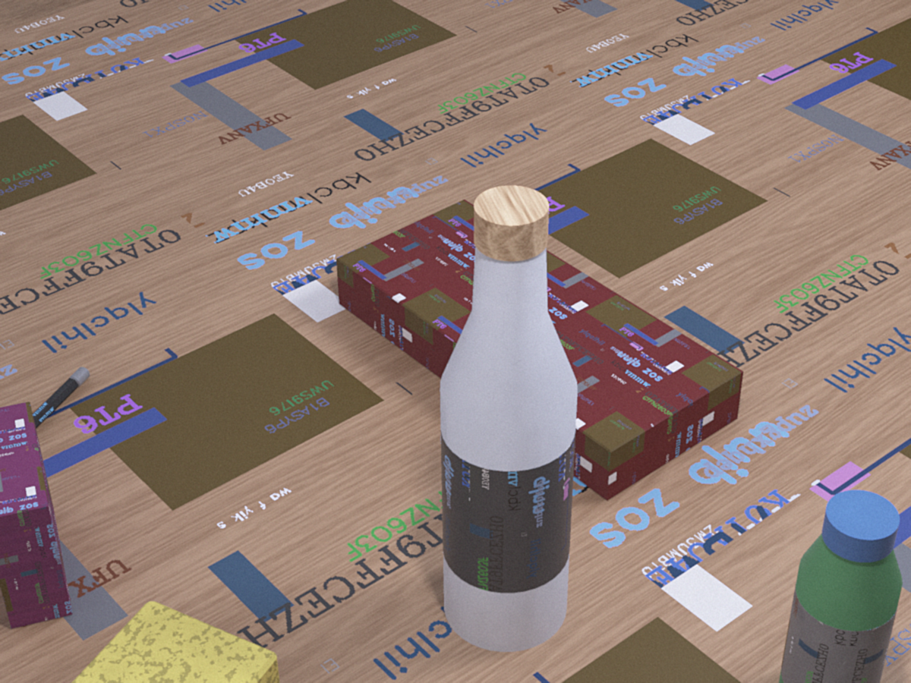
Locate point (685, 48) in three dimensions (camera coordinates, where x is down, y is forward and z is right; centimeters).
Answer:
(-23.1, 124.1, 18.2)

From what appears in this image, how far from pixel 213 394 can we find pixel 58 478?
0.339 ft

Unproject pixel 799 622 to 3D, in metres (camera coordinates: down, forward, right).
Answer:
(0.122, 0.681, 0.149)

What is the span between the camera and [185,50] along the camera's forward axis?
4.088ft

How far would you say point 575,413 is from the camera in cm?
68.6

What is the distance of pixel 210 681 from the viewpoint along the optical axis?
0.685 meters

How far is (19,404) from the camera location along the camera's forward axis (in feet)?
2.560

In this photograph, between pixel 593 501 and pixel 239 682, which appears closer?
pixel 239 682

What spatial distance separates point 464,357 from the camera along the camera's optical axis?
2.181ft

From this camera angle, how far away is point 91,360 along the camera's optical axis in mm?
928

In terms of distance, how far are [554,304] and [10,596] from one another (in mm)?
344

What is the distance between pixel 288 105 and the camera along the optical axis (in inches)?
46.17

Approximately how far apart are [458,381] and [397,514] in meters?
0.173

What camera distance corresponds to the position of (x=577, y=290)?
920 millimetres

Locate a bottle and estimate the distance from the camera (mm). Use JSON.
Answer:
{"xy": [845, 595], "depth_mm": 656}

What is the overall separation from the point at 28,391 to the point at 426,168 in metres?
0.333

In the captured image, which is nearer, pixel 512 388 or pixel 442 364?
pixel 512 388

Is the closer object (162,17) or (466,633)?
(466,633)
